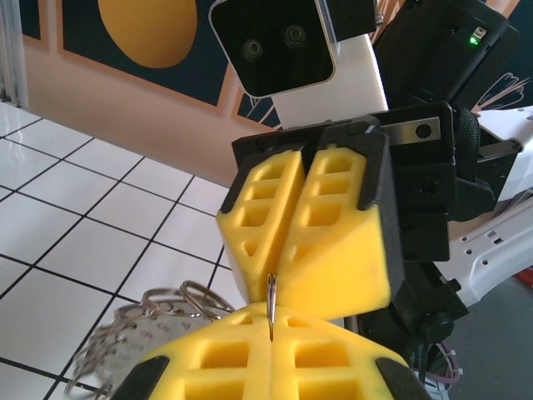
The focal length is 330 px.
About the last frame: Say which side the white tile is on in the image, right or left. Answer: Left.
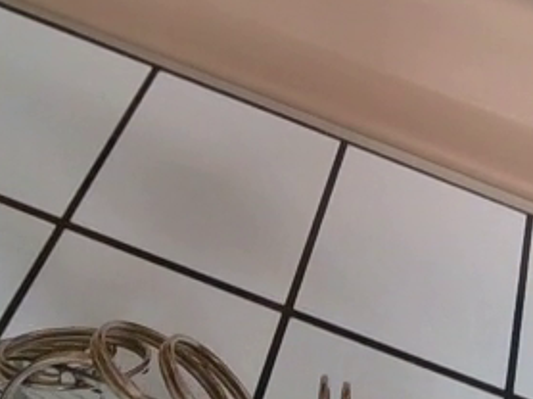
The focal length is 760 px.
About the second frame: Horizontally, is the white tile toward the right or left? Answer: Right.
